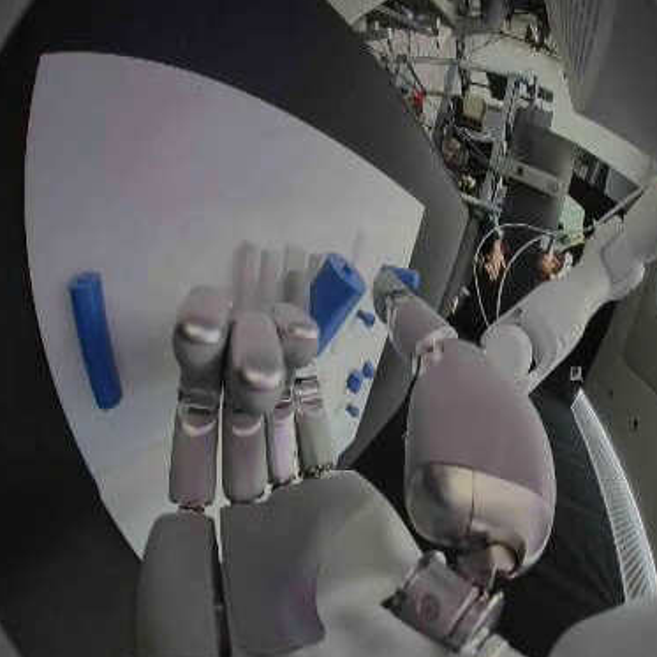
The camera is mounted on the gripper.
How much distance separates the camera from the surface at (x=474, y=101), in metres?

0.937

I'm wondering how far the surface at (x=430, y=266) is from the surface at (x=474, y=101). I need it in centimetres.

120.1

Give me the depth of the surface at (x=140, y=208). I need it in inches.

3.2

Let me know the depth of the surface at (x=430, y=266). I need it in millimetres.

449

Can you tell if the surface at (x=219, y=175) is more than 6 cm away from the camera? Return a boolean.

True

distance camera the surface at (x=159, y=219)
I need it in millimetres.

91

